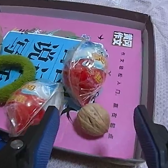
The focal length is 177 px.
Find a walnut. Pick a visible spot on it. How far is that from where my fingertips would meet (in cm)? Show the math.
Where the fingertips would meet: at (99, 112), depth ≈ 12.9 cm
Walnut: at (94, 119), depth ≈ 16.1 cm
Forward = object depth - fingertip depth = 16.1 - 12.9 = 3.2 cm
Right of the fingertips ≈ -0.5 cm
Down from the fingertips ≈ 1.6 cm
Total distance = √(forward² + right² + down²) = √(3.2² + (-0.5)² + 1.6²) = 3.6 cm
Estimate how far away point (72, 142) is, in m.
0.17
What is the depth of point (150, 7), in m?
0.34
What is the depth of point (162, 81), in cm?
23.2
